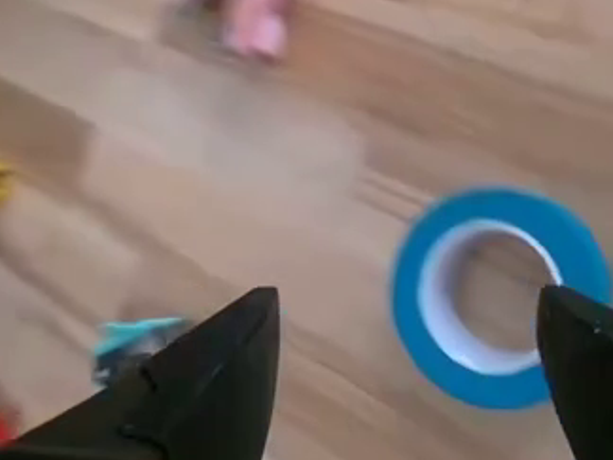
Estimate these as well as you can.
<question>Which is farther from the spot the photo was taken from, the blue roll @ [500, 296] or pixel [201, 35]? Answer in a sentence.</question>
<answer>Pixel [201, 35] lies farther out.</answer>
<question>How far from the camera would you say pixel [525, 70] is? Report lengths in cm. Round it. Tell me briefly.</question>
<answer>Looks like 18cm.</answer>
